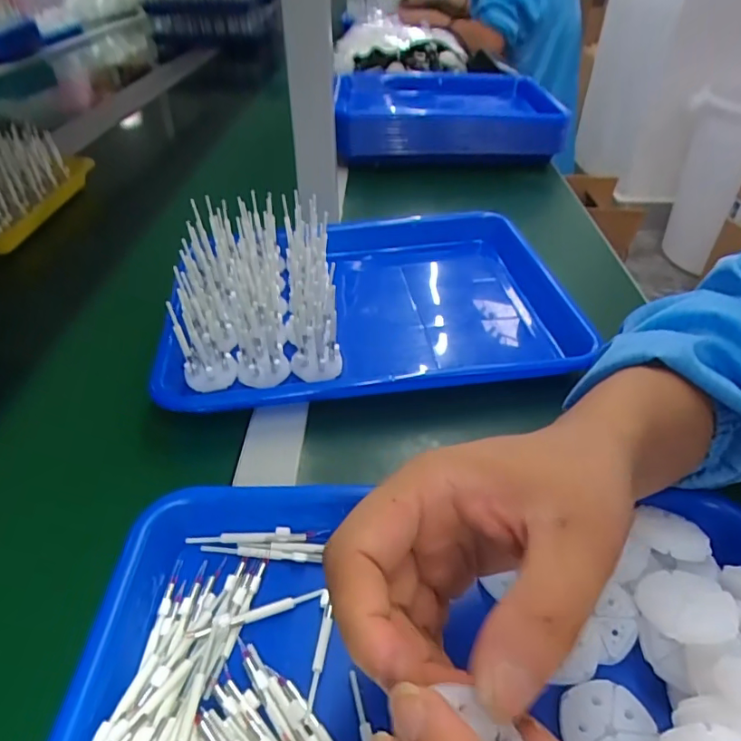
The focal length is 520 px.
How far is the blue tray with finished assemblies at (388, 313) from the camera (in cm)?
44.7
